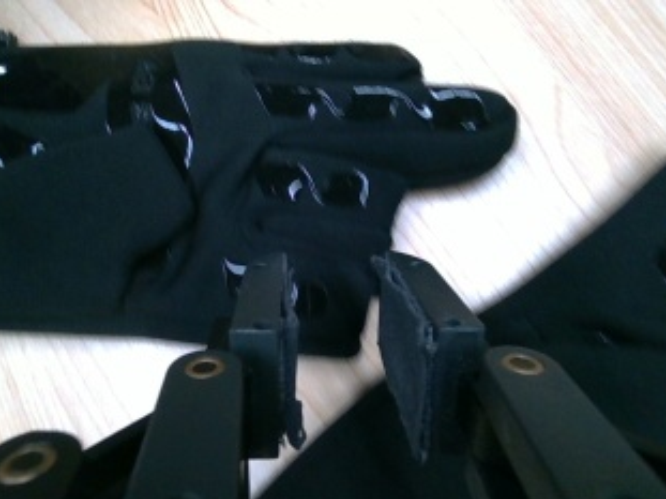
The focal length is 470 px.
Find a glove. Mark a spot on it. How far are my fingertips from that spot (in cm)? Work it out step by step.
Where the fingertips would meet: pixel (331, 283), depth ~ 11.2 cm
Glove: pixel (76, 180), depth ~ 12.7 cm
Forward = object depth - fingertip depth = 12.7 - 11.2 = 1.5 cm
Right of the fingertips ~ -6.8 cm
Down from the fingertips ~ -2.7 cm
Straight-line distance = sqrt(forward**2 + right**2 + down**2) = sqrt(1.5**2 + (-6.8)**2 + (-2.7)**2) = 7.5 cm
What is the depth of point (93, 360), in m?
0.14
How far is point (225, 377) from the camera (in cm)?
6.6
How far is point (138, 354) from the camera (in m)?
0.14
